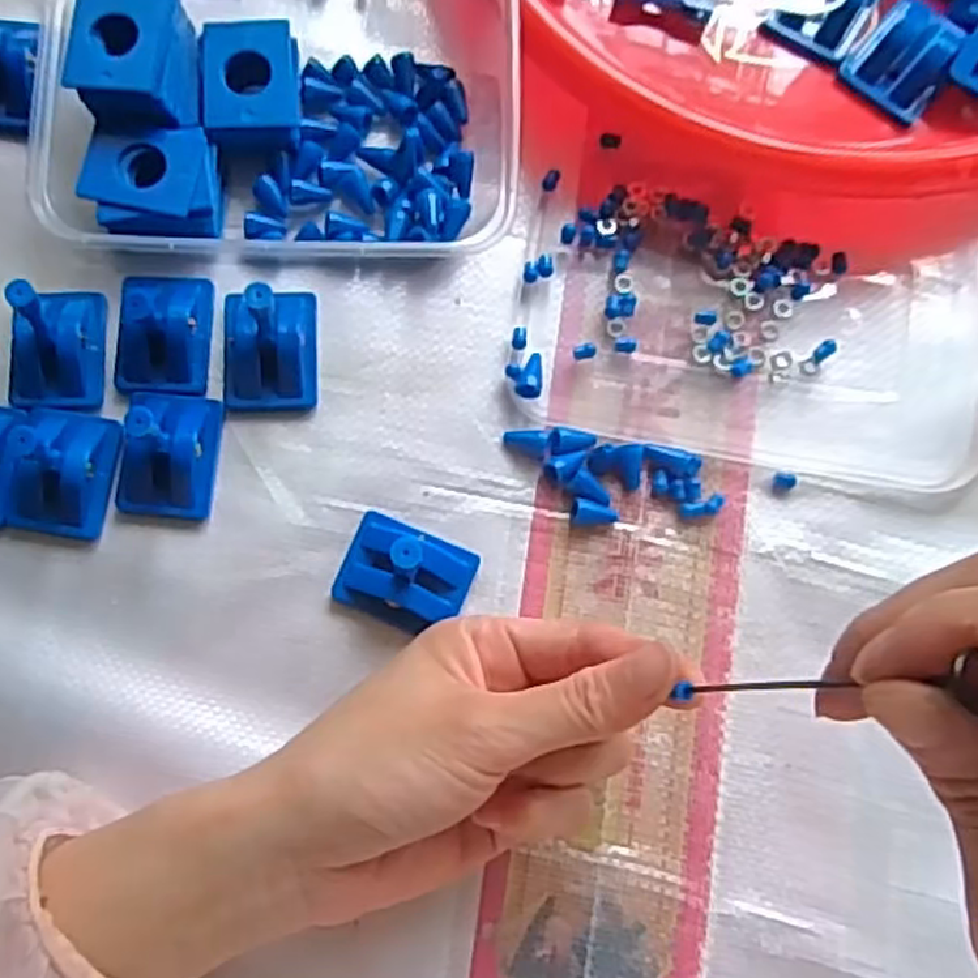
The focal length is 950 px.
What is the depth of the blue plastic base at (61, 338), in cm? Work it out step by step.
Opposite edges: (26, 281), (26, 410)
Actual size ≈ 4.5 cm
Apparent size = 410 − 281 = 129 px
Distance = focal length × actual size / apparent size = 950 × 4.5 / 129 = 33.1 cm
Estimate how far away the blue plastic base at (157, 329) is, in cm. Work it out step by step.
Opposite edges: (164, 277), (164, 395)
Actual size ≈ 4.3 cm
Apparent size = 395 − 277 = 118 px
Distance = focal length × actual size / apparent size = 950 × 4.3 / 118 = 34.6 cm
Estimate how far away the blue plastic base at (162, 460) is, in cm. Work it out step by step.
Opposite edges: (170, 395), (170, 523)
Actual size ≈ 4.6 cm
Apparent size = 523 − 395 = 128 px
Distance = focal length × actual size / apparent size = 950 × 4.6 / 128 = 34.1 cm
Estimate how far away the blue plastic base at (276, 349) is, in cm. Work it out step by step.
Opposite edges: (268, 284), (268, 414)
Actual size ≈ 4.5 cm
Apparent size = 414 − 284 = 130 px
Distance = focal length × actual size / apparent size = 950 × 4.5 / 130 = 32.9 cm
